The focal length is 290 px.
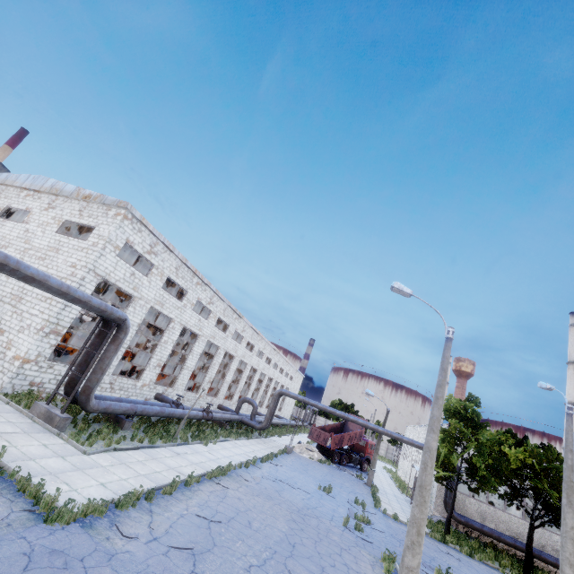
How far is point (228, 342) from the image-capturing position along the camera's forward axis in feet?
107

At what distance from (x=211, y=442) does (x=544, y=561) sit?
25.9 m

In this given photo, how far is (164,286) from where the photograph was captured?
3147cm

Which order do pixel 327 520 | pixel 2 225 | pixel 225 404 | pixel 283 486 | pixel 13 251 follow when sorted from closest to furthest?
pixel 327 520, pixel 283 486, pixel 13 251, pixel 2 225, pixel 225 404

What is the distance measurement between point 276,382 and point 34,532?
168 feet

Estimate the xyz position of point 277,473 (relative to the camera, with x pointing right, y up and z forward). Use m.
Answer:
(-0.63, -12.44, 19.19)

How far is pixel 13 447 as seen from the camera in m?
9.26

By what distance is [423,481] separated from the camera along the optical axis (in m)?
8.86

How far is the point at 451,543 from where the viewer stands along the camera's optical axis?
18.8 m

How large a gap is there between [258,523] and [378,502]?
1447cm

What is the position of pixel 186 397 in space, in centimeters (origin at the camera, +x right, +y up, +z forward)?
(-965, -1069, 2769)

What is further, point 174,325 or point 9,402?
point 174,325

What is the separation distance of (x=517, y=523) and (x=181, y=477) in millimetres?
28574

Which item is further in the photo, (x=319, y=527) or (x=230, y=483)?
(x=230, y=483)

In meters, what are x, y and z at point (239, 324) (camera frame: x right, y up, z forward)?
(-5.68, -4.41, 33.97)

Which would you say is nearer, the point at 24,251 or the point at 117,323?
the point at 117,323

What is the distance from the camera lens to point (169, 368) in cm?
4591

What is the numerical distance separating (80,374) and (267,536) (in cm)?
1018

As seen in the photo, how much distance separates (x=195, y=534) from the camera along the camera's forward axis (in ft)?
28.2

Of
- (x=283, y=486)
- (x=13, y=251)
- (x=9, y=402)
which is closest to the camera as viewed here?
(x=9, y=402)

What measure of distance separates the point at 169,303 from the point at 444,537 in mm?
24726

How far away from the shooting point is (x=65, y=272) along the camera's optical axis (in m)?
16.1

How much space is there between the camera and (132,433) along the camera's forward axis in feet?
50.2
